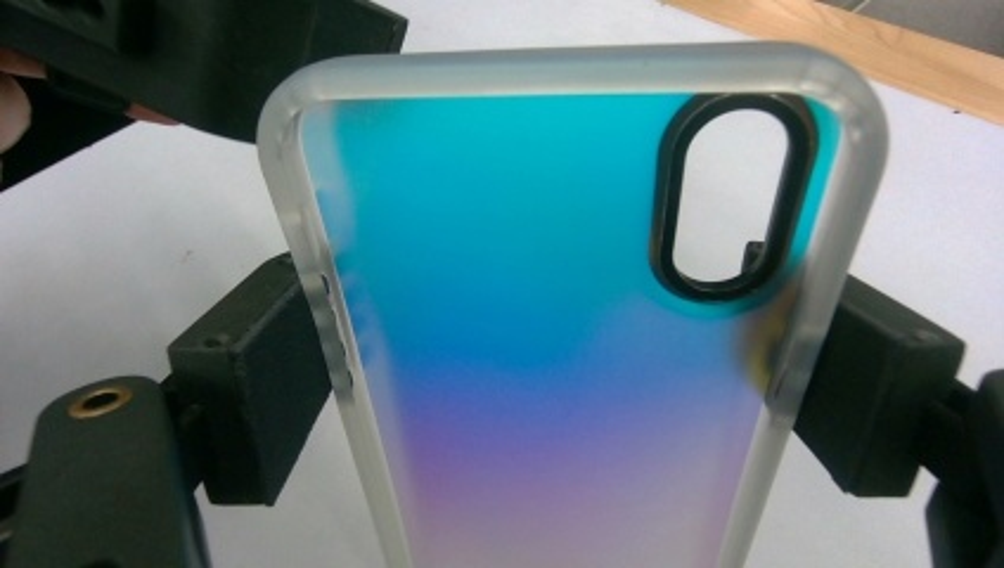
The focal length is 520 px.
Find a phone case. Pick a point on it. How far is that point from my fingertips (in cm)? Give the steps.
Where the fingertips would meet: pixel (541, 313), depth: about 11.2 cm
Phone case: pixel (614, 474), depth: about 8.4 cm
Ahead = object depth - fingertip depth = 8.4 - 11.2 = -2.8 cm
Right of the fingertips: about 1.0 cm
Down from the fingertips: about 2.5 cm
Straight-line distance = sqrt(ahead^2 + right^2 + down^2) = sqrt((-2.8)^2 + 1.0^2 + 2.5^2) = 3.9 cm
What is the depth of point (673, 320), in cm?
6.9
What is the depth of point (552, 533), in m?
0.095
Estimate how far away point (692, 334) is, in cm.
7.0
